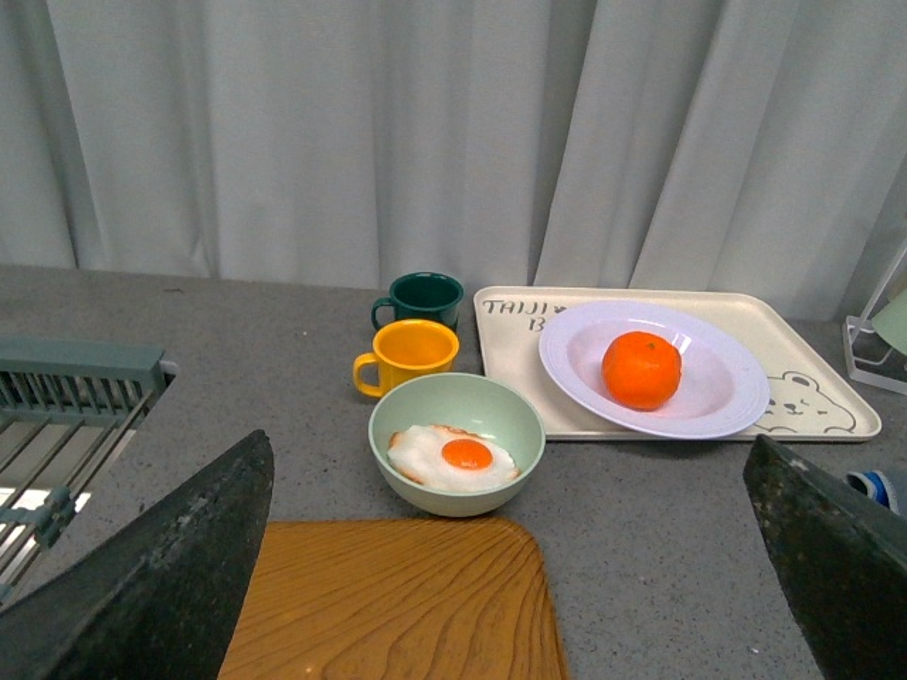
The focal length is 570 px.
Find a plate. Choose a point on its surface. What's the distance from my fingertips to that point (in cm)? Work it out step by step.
Where the fingertips would meet: pixel (509, 451), depth ≈ 10.2 cm
Plate: pixel (719, 400), depth ≈ 55.9 cm
Forward = object depth - fingertip depth = 55.9 - 10.2 = 45.7 cm
Right of the fingertips ≈ 25.4 cm
Down from the fingertips ≈ 3.3 cm
Straight-line distance = sqrt(forward^2 + right^2 + down^2) = sqrt(45.7^2 + 25.4^2 + 3.3^2) = 52.4 cm
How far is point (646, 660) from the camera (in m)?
0.343
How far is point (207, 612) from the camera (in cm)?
7.7
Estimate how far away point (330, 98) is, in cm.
59.6
